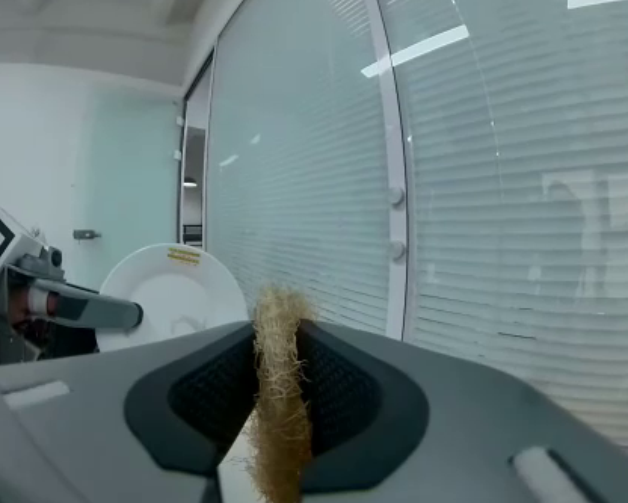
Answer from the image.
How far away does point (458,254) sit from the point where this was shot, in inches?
It's 14.2 inches away.
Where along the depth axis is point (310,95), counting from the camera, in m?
Close to 0.546 metres.
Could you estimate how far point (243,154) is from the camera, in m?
Close to 0.840 metres.
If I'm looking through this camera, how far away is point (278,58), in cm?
Somewhere near 62.3 centimetres.
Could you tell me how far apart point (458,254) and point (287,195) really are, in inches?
Estimated: 18.8 inches.
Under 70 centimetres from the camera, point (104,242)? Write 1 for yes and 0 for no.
0
